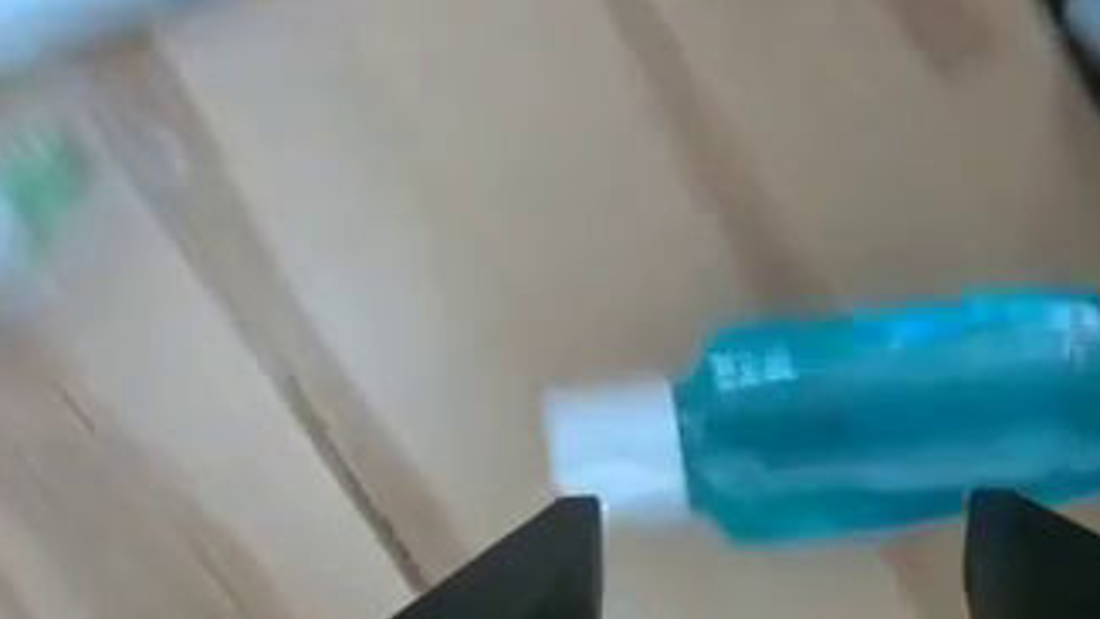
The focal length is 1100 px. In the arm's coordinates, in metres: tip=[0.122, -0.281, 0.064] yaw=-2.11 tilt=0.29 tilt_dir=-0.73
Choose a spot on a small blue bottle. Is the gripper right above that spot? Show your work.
Small blue bottle: at (837, 424)
Spot straight below the gripper: (745, 449)
Gap right in the picture ≈ 0.014 m
Gap up in the picture ≈ 0.004 m
Picture right, in the arm's axes = (cos(yaw), sin(yaw)) = (cos(-2.11), sin(-2.11)) = (-0.513, -0.858)
Picture up, in the arm's axes = (-sin(yaw), cos(yaw)) = (0.858, -0.513)
Move = gap right · picture right + gap up · picture up = 0.014 · (-0.513, -0.858) + 0.004 · (0.858, -0.513) = (-0.004, -0.014) m
New position = tip + move = (0.122, -0.281) + (-0.004, -0.014) = (0.118, -0.295) m
Length of the move = √((-0.004)² + (-0.014)²) = 0.015 m
Lined up (within 0.02 m)? 0.015 < 0.02, so yes
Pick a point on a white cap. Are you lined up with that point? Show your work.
White cap: at (610, 421)
Spot straight below the gripper: (745, 449)
Gap right in the picture ≈ -0.020 m
Gap up in the picture ≈ 0.003 m
Picture right, in the arm's axes = (cos(yaw), sin(yaw)) = (cos(-2.11), sin(-2.11)) = (-0.513, -0.858)
Picture up, in the arm's axes = (-sin(yaw), cos(yaw)) = (0.858, -0.513)
Move = gap right · picture right + gap up · picture up = -0.020 · (-0.513, -0.858) + 0.003 · (0.858, -0.513) = (0.013, 0.016) m
New position = tip + move = (0.122, -0.281) + (0.013, 0.016) = (0.135, -0.265) m
Length of the move = √(0.013² + 0.016²) = 0.021 m
Lined up (within 0.02 m)? 0.021 ≥ 0.02, so no
